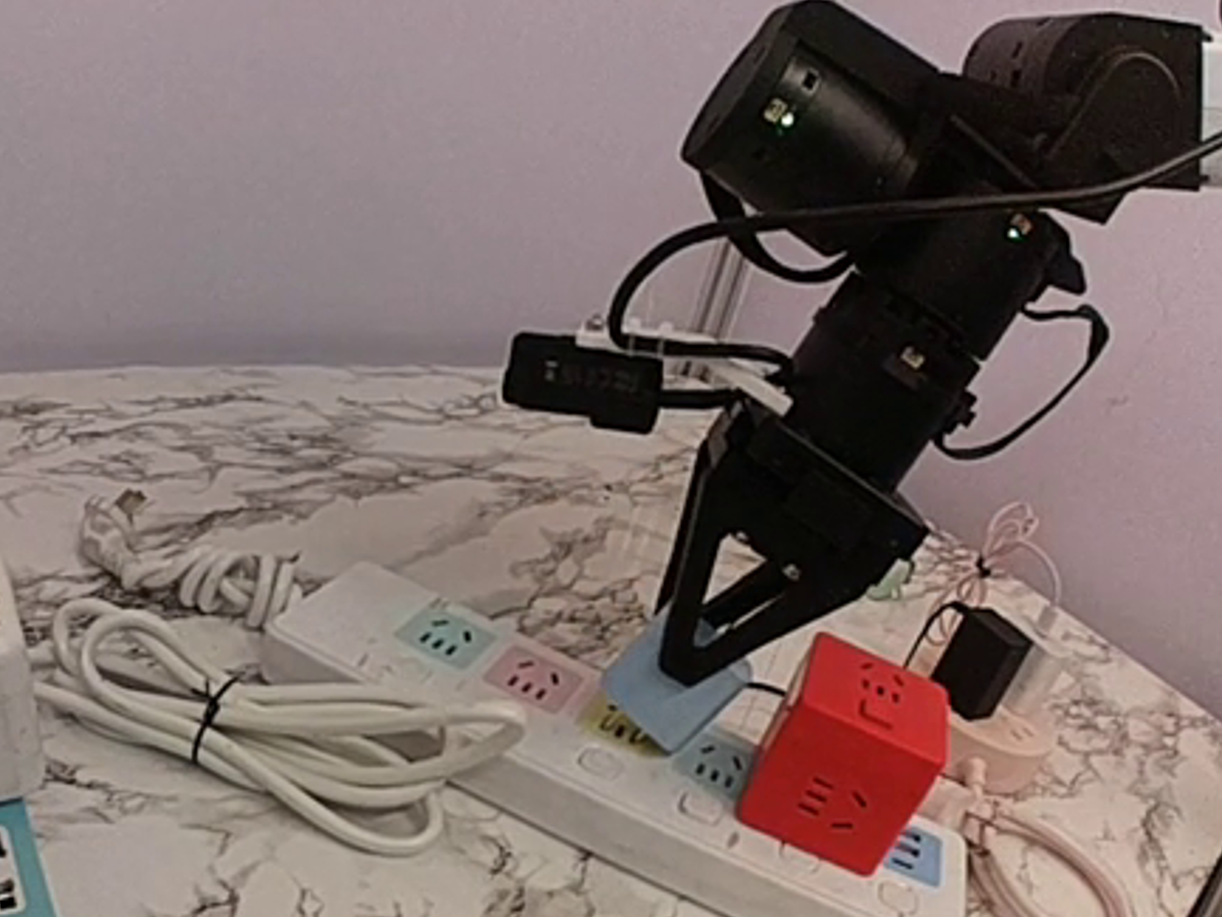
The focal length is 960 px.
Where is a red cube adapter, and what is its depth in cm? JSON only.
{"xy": [859, 737], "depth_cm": 31.7}
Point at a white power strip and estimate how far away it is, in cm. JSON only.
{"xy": [582, 777], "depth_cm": 34.5}
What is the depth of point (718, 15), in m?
0.825
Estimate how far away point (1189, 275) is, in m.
0.640
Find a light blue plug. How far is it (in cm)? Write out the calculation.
Pixel: (670, 709)
Edge pixels: (636, 643), (715, 716)
Size in pixels = sqrt((715 - 636)**2 + (716 - 643)**2) = 108 px
Real size ~ 4.2 cm
Distance = focal length * real size / size in pixels = 960 * 4.2 / 108 = 37.3 cm
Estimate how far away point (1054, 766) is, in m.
0.499
